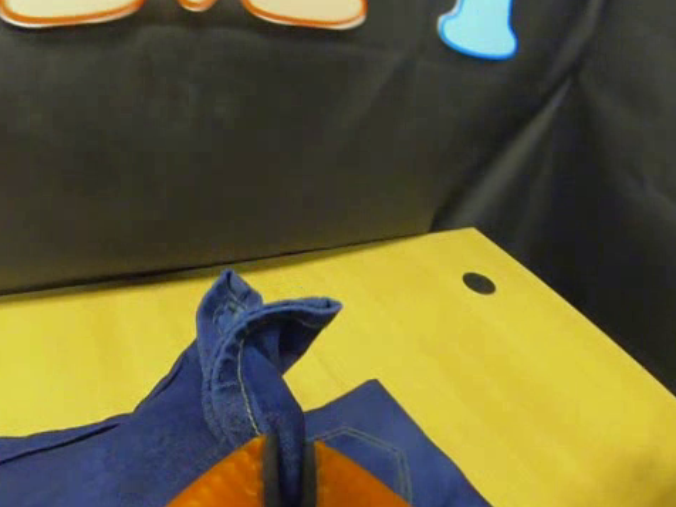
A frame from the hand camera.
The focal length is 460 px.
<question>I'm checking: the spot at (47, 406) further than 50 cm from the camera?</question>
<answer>Nope.</answer>
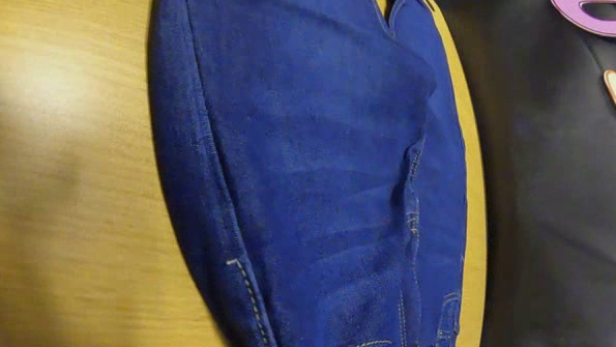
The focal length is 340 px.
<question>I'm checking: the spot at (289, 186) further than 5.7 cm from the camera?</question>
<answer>Yep.</answer>
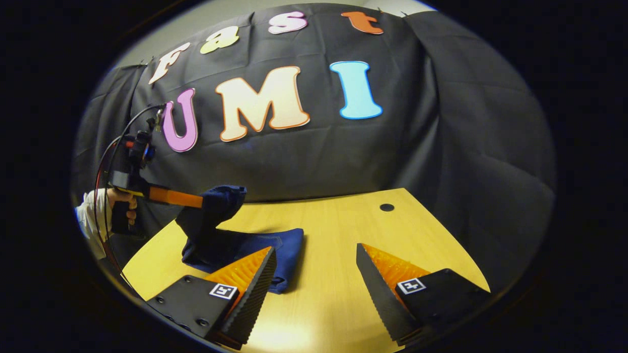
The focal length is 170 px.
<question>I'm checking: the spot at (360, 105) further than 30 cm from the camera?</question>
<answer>Yep.</answer>
